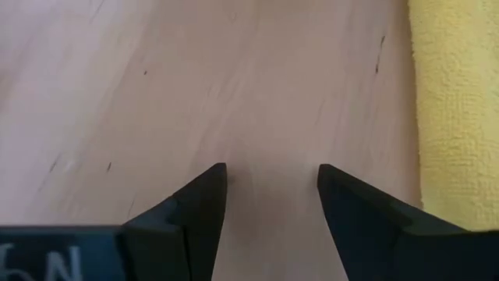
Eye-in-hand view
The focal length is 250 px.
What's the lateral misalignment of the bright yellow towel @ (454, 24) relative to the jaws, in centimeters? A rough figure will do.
8 cm right.
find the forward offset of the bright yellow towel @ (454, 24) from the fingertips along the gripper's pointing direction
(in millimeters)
21 mm.
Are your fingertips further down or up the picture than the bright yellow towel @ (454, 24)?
Down.
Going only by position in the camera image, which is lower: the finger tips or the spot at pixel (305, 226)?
The spot at pixel (305, 226).
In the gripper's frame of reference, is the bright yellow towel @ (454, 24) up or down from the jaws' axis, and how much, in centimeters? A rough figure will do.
6 cm up.
